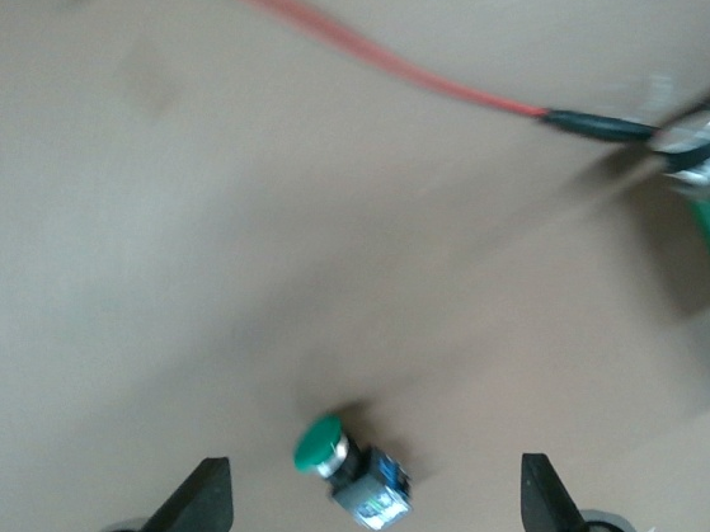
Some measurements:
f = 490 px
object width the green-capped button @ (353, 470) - 4.1 centimetres
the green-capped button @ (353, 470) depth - 30.8 centimetres
